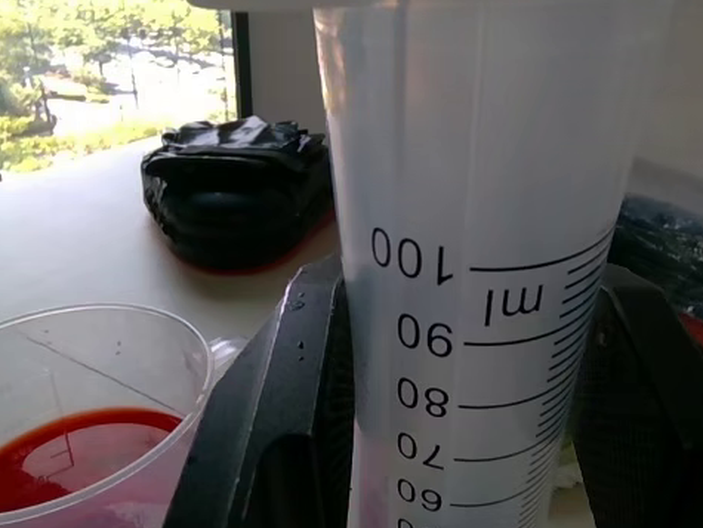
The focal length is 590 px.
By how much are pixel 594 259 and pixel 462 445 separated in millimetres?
28

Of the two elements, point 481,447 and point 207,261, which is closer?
point 481,447

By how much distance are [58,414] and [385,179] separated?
215 mm

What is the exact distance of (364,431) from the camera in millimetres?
82

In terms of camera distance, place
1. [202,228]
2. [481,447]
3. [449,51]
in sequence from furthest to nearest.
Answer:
[202,228], [481,447], [449,51]

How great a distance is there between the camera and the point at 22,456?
21.3 centimetres

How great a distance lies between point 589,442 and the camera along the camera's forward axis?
0.073m

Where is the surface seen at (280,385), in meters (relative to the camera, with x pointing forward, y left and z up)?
(0.063, 0.007, -0.013)

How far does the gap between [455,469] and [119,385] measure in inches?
7.17

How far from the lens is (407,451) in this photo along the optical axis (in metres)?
0.077

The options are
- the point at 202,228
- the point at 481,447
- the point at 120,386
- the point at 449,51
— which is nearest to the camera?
the point at 449,51

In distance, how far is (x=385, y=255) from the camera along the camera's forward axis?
0.064m

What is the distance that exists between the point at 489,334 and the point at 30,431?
0.212 m

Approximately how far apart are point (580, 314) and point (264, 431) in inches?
1.49

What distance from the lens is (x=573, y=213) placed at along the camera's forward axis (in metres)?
0.059

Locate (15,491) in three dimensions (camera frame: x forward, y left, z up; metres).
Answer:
(0.207, 0.116, -0.079)

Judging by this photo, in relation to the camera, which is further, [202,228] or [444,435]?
[202,228]

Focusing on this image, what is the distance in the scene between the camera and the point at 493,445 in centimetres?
7.3

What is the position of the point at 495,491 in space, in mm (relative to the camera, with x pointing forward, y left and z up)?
(77, -19, -30)

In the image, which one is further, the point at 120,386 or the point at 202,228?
the point at 202,228

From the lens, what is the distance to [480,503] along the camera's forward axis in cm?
7.8

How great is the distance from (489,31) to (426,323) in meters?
0.031

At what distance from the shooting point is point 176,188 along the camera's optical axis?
41.3cm
